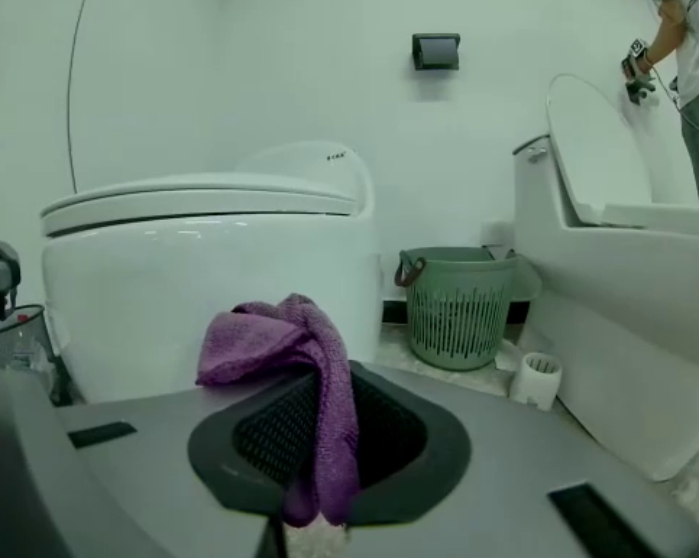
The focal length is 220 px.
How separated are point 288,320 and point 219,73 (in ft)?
4.669

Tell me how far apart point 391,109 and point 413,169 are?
26.0 centimetres

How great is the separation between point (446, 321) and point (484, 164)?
1.963 feet

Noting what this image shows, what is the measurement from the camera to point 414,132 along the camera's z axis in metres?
0.699

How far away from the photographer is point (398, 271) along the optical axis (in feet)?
2.151

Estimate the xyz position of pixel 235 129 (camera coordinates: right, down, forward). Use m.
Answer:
(-0.545, -0.710, 0.816)

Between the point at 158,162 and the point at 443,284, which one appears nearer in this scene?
the point at 443,284

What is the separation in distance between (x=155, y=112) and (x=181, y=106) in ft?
0.525

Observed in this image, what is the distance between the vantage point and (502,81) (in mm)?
561

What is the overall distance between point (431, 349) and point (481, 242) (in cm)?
45.3

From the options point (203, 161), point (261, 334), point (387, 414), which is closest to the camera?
point (387, 414)

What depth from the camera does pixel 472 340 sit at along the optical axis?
0.548 meters

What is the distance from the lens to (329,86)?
0.697 m

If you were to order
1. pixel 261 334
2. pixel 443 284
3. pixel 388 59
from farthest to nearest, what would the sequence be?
pixel 388 59
pixel 443 284
pixel 261 334

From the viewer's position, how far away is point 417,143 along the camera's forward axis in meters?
0.710

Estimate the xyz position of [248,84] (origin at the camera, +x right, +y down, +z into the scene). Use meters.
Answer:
(-0.480, -0.928, 0.740)

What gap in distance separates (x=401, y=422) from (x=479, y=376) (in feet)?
2.050

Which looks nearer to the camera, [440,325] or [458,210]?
[440,325]

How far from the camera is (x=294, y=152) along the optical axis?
511 mm

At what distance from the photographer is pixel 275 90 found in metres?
0.734

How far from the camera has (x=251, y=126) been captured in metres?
0.801

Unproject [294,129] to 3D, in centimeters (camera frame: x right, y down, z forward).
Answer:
(-22.8, -63.1, 77.6)

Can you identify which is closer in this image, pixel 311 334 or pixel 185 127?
pixel 311 334
